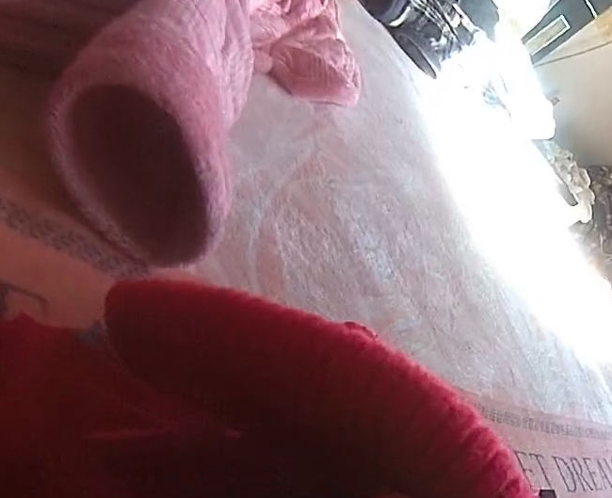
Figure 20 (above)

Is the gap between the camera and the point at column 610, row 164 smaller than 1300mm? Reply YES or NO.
NO.
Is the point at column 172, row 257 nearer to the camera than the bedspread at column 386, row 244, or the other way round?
point at column 172, row 257
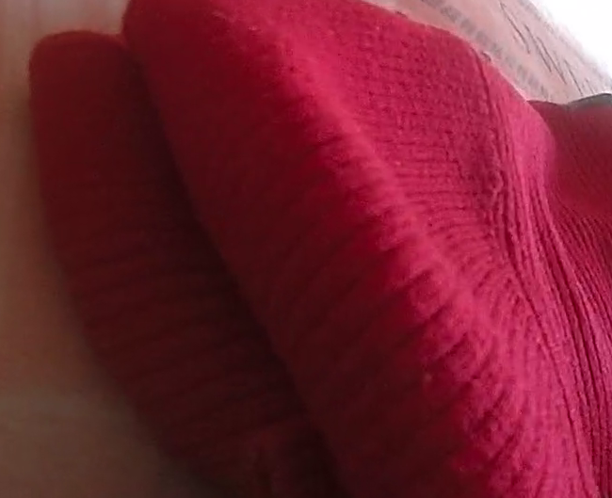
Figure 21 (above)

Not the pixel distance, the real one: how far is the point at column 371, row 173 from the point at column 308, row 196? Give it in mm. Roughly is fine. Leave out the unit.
11
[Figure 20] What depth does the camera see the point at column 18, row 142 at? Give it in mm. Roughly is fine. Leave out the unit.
269
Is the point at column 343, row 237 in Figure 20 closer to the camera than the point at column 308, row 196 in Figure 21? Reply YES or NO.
NO.
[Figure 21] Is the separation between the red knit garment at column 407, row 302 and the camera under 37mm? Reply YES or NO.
NO.
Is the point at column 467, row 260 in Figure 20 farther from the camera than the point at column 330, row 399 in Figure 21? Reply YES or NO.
YES.
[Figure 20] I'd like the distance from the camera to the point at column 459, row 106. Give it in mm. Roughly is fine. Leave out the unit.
1151
